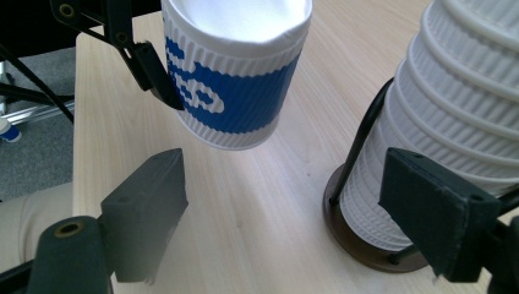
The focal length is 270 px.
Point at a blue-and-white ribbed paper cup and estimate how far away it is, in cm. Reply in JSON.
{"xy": [235, 39], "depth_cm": 9.3}
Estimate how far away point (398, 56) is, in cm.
36.6
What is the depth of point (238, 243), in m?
0.24
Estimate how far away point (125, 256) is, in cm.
6.7
